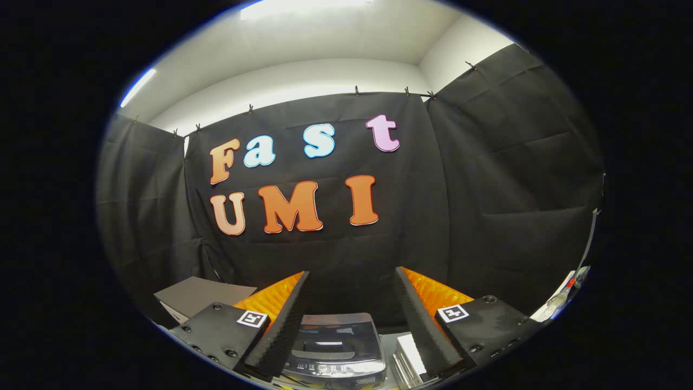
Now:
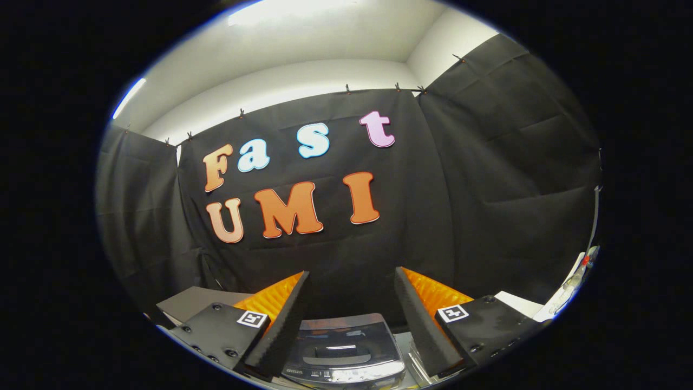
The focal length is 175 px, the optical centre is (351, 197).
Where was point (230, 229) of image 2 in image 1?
[233, 222]
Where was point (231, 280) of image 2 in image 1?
[230, 272]
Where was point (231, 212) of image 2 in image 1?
[234, 206]
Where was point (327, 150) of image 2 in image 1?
[332, 151]
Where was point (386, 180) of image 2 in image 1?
[388, 184]
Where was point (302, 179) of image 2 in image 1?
[306, 178]
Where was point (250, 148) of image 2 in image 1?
[257, 144]
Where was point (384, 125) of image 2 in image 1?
[390, 130]
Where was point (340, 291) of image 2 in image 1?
[334, 288]
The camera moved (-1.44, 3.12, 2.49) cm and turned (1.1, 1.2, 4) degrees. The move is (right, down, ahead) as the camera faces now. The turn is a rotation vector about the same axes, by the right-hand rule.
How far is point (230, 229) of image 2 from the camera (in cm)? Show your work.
Same point in image 1: (233, 222)
Lens distortion: too large to triangulate
Estimated depth ≈ 93.0 cm
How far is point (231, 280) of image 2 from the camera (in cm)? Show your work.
Same point in image 1: (230, 272)
Lens distortion: too large to triangulate
Estimated depth ≈ 94.1 cm
